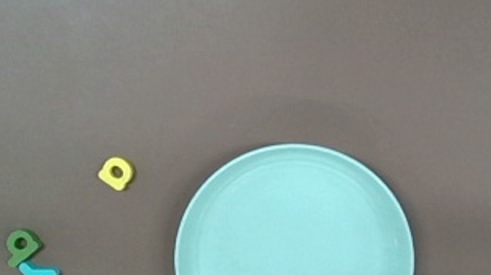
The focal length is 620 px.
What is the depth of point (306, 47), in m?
0.520
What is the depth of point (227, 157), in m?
0.532
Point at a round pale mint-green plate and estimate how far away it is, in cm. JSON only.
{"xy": [295, 247], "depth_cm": 53.6}
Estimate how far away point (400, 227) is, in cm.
51.8
